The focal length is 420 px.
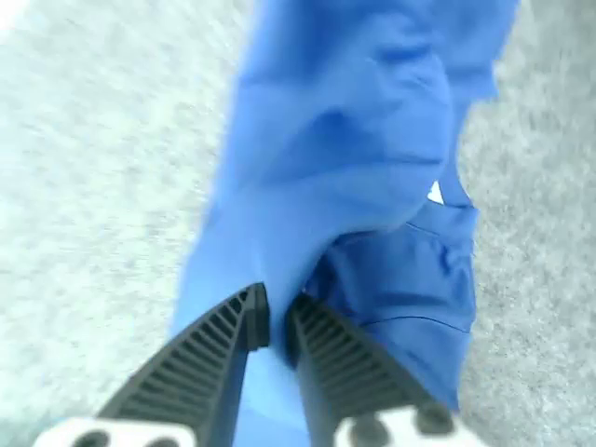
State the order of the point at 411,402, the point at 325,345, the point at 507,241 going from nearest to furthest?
the point at 411,402
the point at 325,345
the point at 507,241

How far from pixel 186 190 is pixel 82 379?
0.154 meters

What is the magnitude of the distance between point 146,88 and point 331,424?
29.4 cm

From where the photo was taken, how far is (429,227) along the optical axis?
0.795 ft

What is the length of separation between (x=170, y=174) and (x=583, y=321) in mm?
280

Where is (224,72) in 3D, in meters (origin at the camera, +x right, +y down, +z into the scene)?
(-0.052, -0.109, 0.301)

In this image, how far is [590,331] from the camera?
0.804 ft

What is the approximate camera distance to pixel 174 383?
88 millimetres

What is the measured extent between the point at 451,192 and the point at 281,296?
16.3 centimetres

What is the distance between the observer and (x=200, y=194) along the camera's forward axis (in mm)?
297

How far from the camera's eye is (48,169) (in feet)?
1.059

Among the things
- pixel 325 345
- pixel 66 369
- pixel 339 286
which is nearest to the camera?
pixel 325 345

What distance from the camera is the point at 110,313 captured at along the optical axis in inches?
11.91

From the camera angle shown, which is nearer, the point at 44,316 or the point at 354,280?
the point at 354,280

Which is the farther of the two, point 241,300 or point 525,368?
point 525,368

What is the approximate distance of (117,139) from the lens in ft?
1.027

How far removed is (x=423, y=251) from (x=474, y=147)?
8.0cm

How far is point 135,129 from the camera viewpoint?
1.021 ft

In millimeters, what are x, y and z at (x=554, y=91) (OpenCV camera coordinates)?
(158, -81, 259)

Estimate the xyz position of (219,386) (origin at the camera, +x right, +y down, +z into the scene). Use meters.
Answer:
(-0.016, 0.034, 0.088)

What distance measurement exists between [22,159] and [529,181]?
1.190 ft

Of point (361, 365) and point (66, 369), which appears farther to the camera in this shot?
point (66, 369)

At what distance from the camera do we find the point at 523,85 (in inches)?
10.36
